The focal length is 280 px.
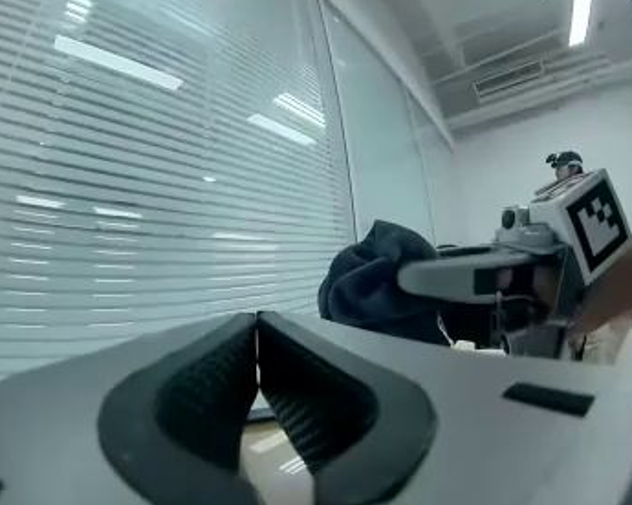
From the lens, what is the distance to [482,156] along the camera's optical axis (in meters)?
2.47

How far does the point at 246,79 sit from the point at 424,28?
2339 millimetres

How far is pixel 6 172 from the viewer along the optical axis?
0.21 metres

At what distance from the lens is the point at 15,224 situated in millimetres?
229

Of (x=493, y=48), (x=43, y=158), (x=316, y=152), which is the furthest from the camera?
(x=493, y=48)

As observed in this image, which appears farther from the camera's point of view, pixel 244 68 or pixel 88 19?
pixel 244 68

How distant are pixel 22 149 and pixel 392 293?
0.47 meters

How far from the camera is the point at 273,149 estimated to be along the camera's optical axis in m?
0.63

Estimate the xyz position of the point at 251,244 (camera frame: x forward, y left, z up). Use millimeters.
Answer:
(567, 130, 14)

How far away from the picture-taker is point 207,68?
0.47m

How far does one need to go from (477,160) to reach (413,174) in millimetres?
1576

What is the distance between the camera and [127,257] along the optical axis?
1.199ft

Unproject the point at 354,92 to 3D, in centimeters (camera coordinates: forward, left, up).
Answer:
(102.3, -18.6, 64.2)

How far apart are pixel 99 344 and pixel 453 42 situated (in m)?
3.13

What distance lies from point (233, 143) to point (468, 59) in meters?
2.94

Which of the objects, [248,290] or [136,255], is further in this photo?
[248,290]

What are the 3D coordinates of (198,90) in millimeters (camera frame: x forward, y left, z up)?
(458, 232, 325)

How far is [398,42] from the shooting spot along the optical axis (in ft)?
5.71

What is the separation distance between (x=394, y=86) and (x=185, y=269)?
1627 millimetres

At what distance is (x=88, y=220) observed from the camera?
0.31 m

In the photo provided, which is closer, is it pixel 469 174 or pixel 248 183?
pixel 248 183

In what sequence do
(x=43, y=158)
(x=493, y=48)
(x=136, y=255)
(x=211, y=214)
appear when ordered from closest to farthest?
1. (x=43, y=158)
2. (x=136, y=255)
3. (x=211, y=214)
4. (x=493, y=48)

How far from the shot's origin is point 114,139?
332 millimetres
